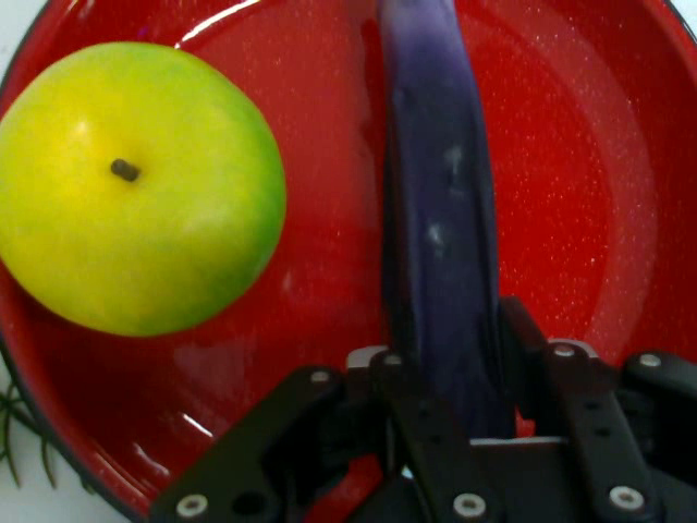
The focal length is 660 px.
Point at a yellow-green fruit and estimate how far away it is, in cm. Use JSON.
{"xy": [144, 184], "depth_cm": 16.8}
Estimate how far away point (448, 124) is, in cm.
19.8
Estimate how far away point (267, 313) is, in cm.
22.7
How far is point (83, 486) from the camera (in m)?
0.216
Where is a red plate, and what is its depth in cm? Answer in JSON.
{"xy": [589, 82], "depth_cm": 24.1}
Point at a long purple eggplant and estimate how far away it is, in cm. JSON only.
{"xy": [441, 264], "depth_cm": 18.8}
